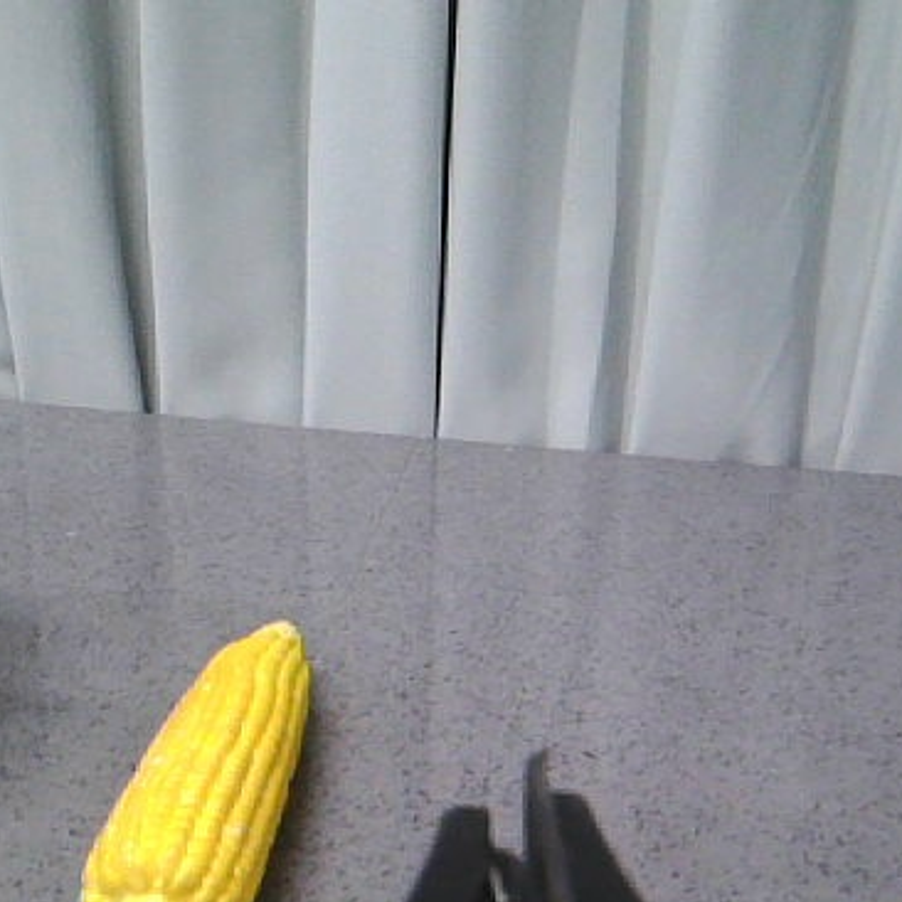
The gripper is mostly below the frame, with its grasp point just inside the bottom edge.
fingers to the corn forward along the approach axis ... 22.8 cm
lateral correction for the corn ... Left
